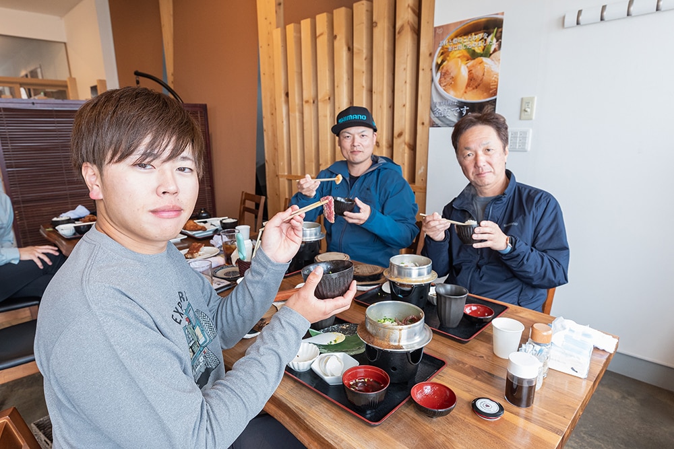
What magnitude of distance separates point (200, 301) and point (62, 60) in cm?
881

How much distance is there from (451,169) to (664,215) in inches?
49.7

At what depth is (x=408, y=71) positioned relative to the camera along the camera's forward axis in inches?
114

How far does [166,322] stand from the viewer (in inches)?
29.9

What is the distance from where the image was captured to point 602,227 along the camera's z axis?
7.36 feet

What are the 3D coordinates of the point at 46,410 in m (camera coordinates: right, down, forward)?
(-1.72, 1.10, 2.16)

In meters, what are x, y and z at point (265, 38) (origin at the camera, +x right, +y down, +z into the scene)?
(-0.79, -2.07, 4.05)

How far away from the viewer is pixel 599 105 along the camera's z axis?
215 cm

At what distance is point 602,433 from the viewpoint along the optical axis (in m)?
1.92

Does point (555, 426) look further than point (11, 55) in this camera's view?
No

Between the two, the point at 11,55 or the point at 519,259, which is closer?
the point at 519,259

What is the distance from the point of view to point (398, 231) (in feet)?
6.81

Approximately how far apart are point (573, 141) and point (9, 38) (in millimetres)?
8992

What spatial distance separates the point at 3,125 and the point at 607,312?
544cm

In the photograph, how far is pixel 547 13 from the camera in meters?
2.24

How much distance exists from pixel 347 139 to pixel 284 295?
130 cm

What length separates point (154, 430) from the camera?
0.64 m

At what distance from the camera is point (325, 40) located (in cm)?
340

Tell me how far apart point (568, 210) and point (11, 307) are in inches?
132

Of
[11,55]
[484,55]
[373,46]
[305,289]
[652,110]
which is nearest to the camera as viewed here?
[305,289]

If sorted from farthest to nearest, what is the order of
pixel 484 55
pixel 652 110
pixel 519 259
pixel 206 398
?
pixel 484 55 > pixel 652 110 > pixel 519 259 > pixel 206 398

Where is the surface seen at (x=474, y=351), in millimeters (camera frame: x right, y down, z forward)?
(415, 383, 1099)
